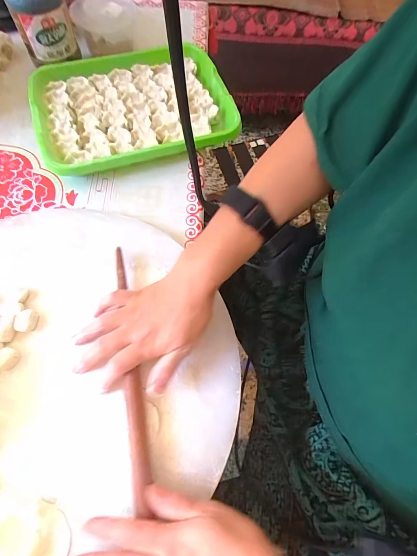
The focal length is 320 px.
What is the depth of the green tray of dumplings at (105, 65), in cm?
53.4
